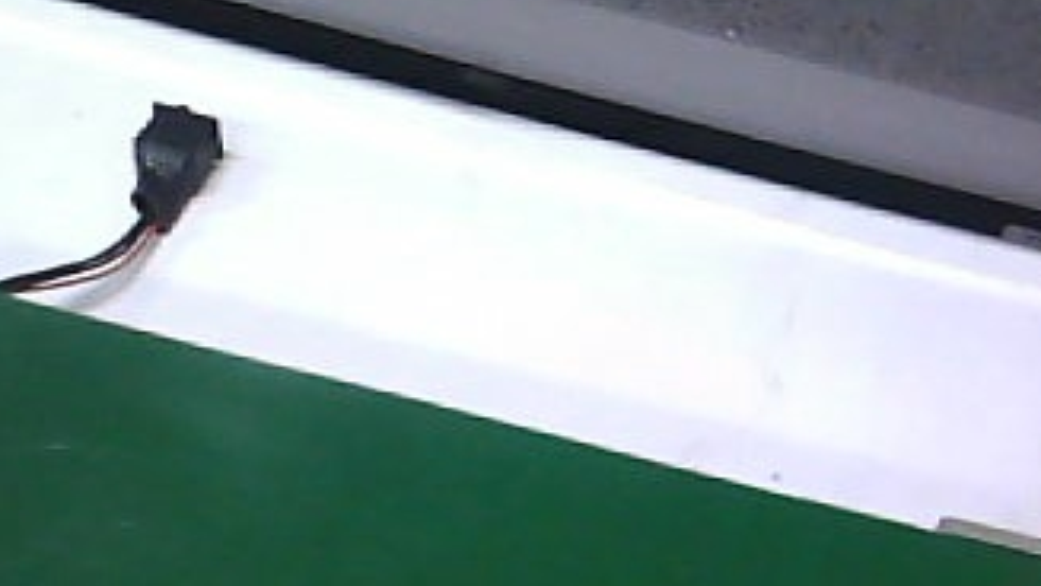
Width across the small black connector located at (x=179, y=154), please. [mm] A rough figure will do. 22
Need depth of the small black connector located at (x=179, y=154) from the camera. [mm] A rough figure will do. 470
